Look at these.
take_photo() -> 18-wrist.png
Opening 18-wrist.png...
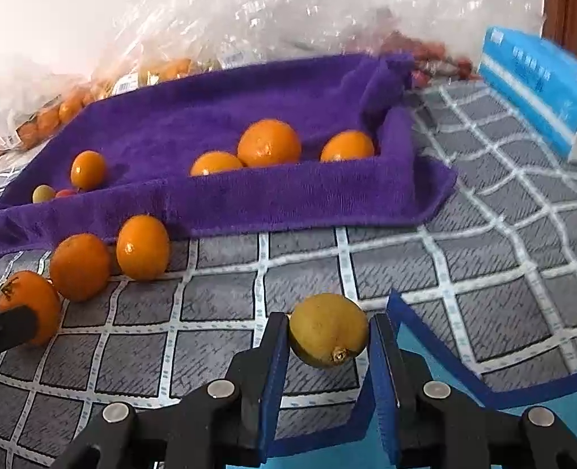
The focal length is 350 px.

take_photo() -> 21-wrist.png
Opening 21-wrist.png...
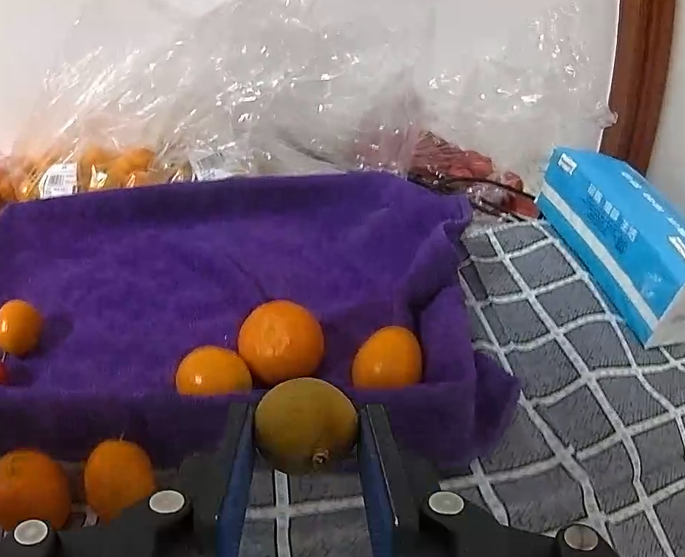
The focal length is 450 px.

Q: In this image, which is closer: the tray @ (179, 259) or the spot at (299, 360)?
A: the spot at (299, 360)
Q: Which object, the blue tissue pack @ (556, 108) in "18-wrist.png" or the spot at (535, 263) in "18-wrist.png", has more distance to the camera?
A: the blue tissue pack @ (556, 108) in "18-wrist.png"
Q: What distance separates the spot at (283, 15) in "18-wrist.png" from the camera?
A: 32 centimetres
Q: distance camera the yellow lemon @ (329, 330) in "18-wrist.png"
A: 10 centimetres
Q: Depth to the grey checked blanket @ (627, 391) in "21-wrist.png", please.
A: 20 centimetres
